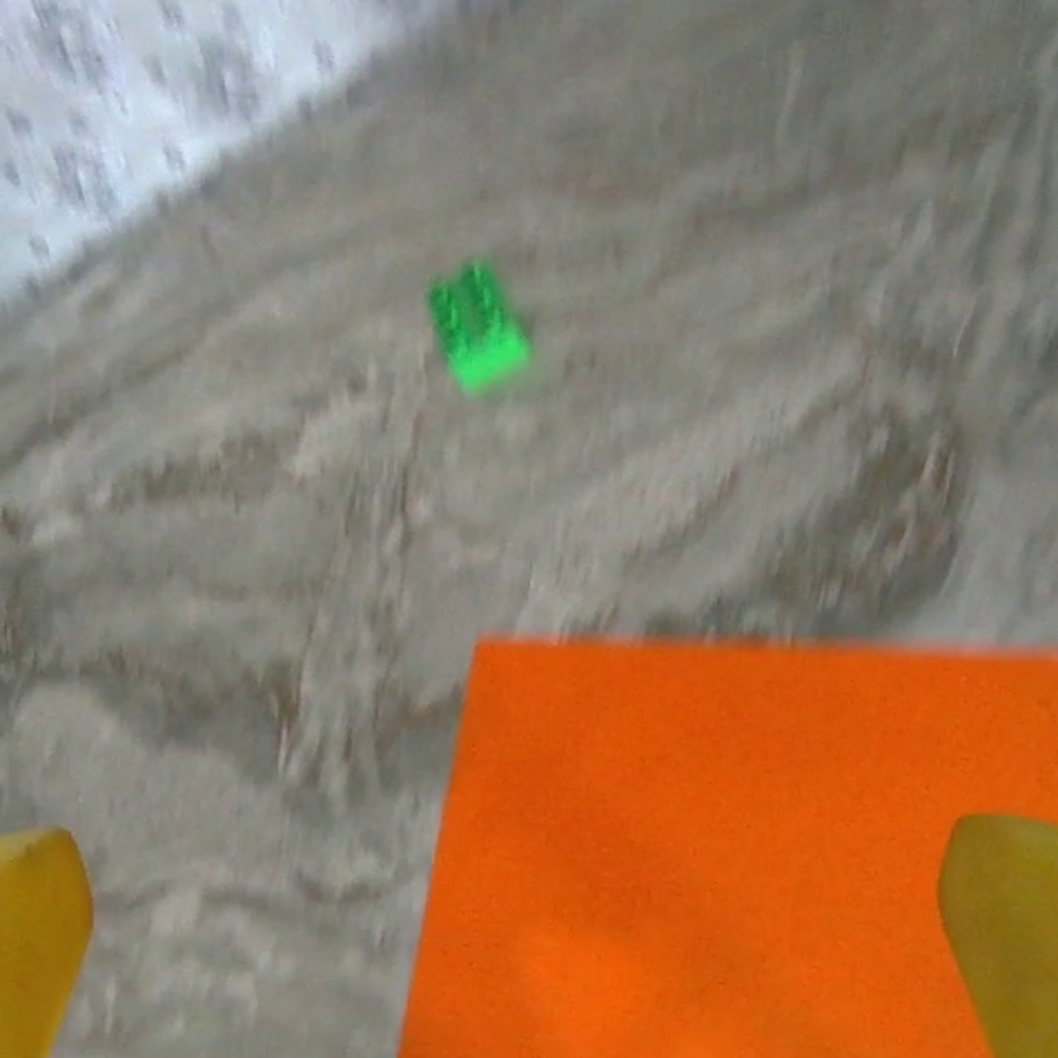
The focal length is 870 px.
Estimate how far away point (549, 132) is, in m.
0.423
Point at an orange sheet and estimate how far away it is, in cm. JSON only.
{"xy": [693, 836], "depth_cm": 25.5}
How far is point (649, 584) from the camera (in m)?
0.296
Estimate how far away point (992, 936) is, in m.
0.086
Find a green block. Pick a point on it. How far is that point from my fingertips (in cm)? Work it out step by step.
Where the fingertips would meet: at (516, 865), depth ≈ 9.3 cm
Green block: at (486, 346), depth ≈ 35.5 cm
Forward = object depth - fingertip depth = 35.5 - 9.3 = 26.2 cm
Right of the fingertips ≈ -0.9 cm
Down from the fingertips ≈ -11.3 cm
Total distance = √(forward² + right² + down²) = √(26.2² + (-0.9)² + (-11.3)²) = 28.5 cm
